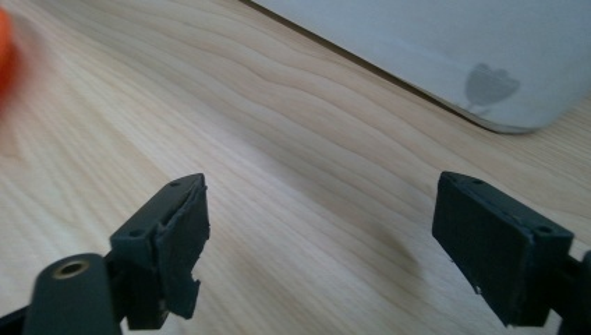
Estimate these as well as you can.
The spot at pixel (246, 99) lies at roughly fifteen centimetres from the camera.
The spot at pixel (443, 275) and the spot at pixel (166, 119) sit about fourteen centimetres from each other.
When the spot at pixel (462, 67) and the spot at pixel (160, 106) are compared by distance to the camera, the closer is the spot at pixel (462, 67).
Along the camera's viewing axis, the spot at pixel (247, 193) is thirteen centimetres out.
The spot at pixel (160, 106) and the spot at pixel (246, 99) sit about four centimetres from each other.
